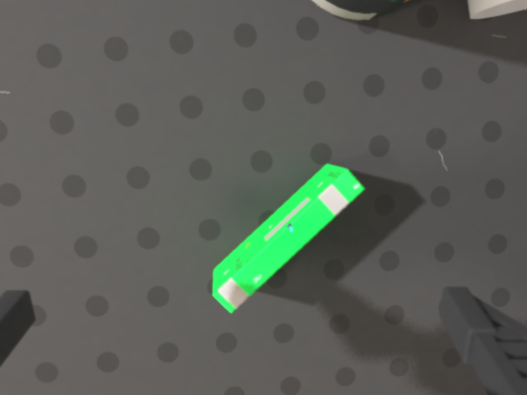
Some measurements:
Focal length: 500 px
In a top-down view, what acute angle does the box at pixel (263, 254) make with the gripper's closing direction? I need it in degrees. 42 deg.
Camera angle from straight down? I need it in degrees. 8 deg.
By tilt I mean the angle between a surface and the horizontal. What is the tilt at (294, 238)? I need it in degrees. 0 deg.
